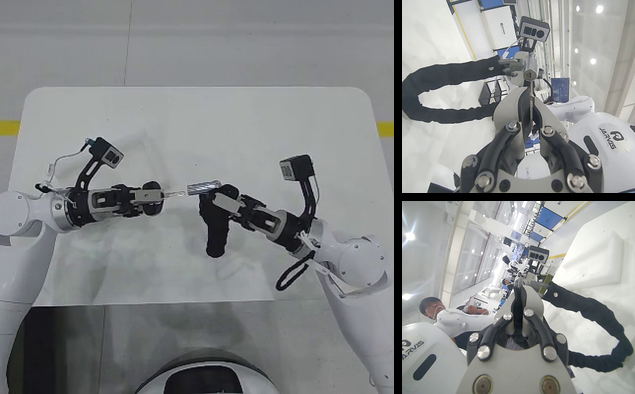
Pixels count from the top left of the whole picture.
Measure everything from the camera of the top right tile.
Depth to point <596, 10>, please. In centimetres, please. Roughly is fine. 336
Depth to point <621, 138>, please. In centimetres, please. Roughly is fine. 31
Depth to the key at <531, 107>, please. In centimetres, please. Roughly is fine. 12
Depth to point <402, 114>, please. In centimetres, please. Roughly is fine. 25
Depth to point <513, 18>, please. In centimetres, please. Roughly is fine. 357
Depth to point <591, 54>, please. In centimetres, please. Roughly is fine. 405
